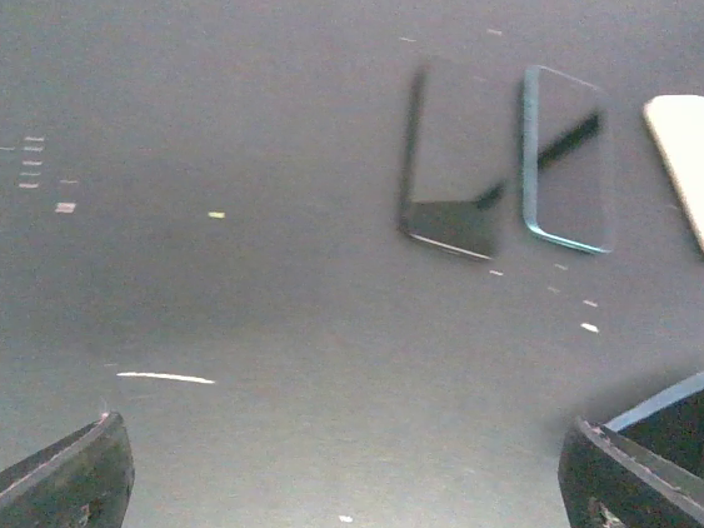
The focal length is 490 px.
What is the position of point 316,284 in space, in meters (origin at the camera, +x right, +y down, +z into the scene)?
(-0.020, 0.012, 0.279)

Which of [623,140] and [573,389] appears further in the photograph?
[623,140]

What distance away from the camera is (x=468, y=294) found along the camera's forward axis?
0.312 meters

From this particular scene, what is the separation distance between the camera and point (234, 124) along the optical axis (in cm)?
29.3

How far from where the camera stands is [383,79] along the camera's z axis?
34.4 centimetres

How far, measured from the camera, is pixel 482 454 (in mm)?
281

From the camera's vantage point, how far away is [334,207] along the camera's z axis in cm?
29.9

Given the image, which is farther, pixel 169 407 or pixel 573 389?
pixel 573 389

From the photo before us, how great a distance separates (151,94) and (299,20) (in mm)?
117

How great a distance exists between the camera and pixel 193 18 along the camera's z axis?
0.306m

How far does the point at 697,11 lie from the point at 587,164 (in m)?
0.295

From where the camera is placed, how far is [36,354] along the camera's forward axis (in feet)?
0.723

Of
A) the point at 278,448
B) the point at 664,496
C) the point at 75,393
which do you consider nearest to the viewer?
the point at 664,496

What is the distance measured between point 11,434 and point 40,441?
12 mm

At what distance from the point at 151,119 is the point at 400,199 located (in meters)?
0.155

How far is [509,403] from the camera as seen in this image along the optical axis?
29.8 centimetres

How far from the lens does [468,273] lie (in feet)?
1.042

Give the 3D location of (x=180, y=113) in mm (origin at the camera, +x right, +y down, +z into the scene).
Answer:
(-99, -87, 283)

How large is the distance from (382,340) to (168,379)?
0.117 metres

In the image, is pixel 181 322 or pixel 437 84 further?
pixel 437 84

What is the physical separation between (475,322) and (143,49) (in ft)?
0.850

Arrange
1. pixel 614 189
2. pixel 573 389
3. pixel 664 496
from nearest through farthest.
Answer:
pixel 664 496 → pixel 573 389 → pixel 614 189

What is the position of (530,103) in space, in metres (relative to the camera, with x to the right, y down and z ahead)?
(0.136, -0.122, 0.378)
